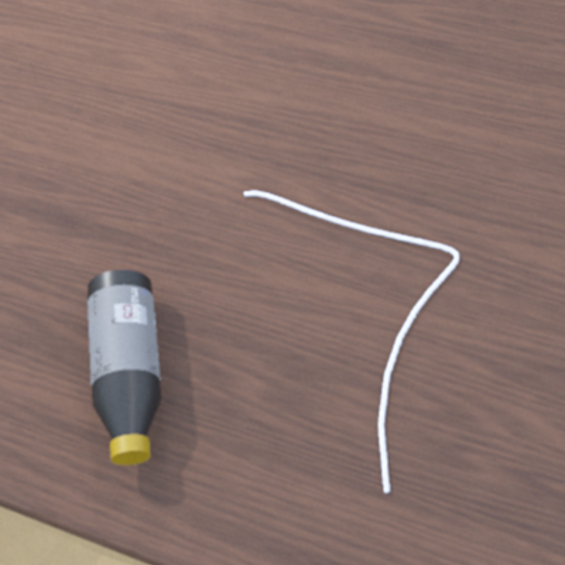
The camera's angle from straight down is 30°.
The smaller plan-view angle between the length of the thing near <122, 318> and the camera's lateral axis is 82°.
